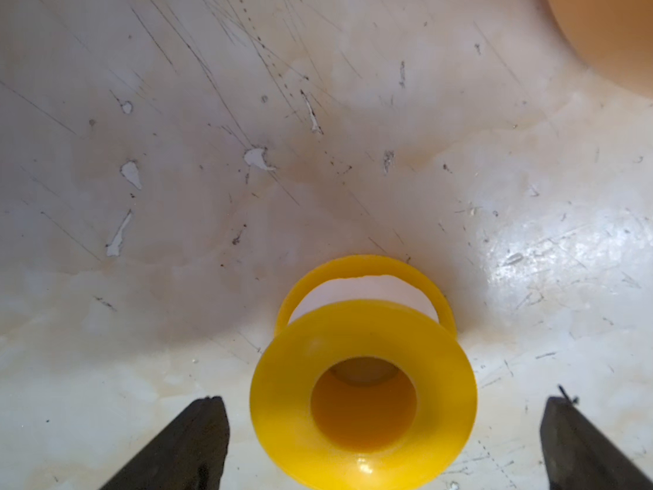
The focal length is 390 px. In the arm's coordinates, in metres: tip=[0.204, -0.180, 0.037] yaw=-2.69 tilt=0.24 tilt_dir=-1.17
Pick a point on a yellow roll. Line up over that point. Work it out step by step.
Yellow roll: at (362, 344)
Going straight down, the gripper lands at: (373, 351)
Offset right in the picture ~ -0.003 m
Offset up in the picture ~ 0.019 m
Picture right, in the arm's axes = (cos(yaw), sin(yaw)) = (cos(-2.69), sin(-2.69)) = (-0.900, -0.436)
Picture up, in the arm's axes = (-sin(yaw), cos(yaw)) = (0.436, -0.900)
Move = offset right * picture right + offset up * picture up = -0.003 * (-0.900, -0.436) + 0.019 * (0.436, -0.900) = (0.011, -0.016) m
New position = tip + move = (0.204, -0.180) + (0.011, -0.016) = (0.215, -0.196) m
Distance to move = sqrt(0.011**2 + (-0.016)**2) = 0.019 m
Lined up before moving (within 0.02 m)? 0.019 < 0.02, so yes
